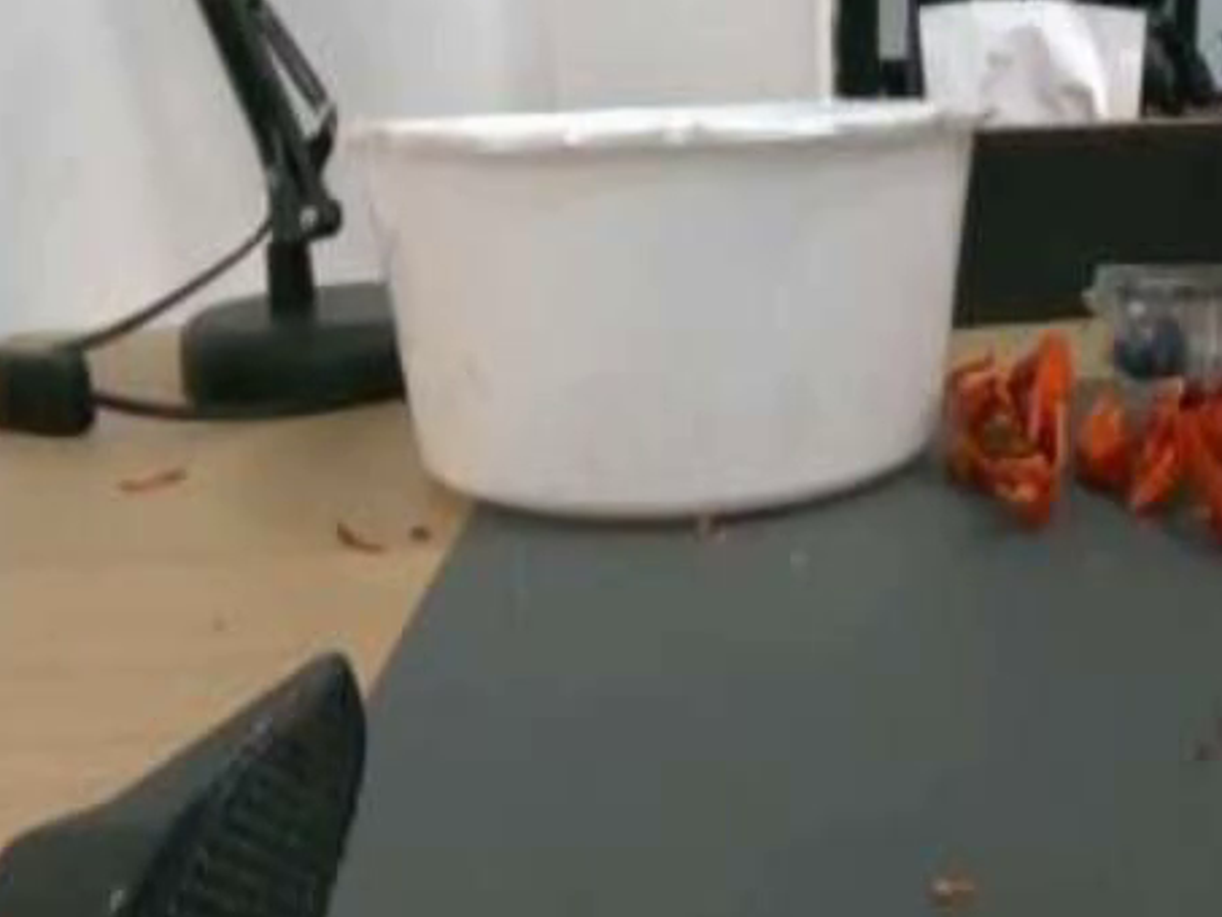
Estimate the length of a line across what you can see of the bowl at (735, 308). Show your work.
Real size ≈ 18.2 cm
Opposite edges: (393, 322), (954, 300)
Size in the image = √((954 - 393)² + (322 - 300)²) = 561 px
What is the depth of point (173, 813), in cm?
9.1
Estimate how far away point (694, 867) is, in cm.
23.5
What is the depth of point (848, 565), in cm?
37.0
